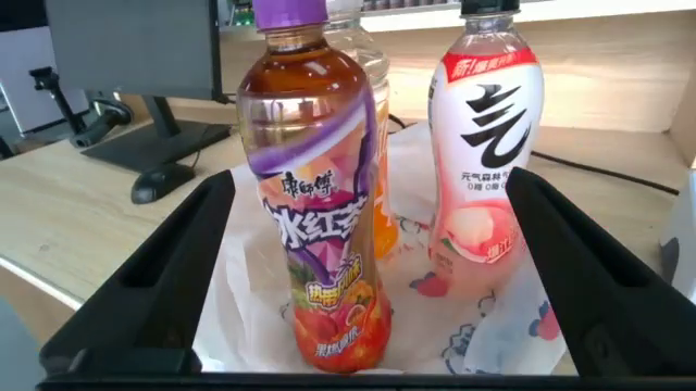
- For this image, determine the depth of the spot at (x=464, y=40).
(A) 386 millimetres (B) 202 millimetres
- B
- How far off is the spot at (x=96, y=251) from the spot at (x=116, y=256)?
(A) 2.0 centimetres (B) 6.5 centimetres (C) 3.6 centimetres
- C
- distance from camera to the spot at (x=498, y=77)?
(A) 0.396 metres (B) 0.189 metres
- B
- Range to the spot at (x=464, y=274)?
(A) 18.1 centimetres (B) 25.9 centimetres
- B
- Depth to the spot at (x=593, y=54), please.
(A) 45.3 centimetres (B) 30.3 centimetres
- A
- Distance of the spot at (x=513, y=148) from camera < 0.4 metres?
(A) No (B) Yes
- B
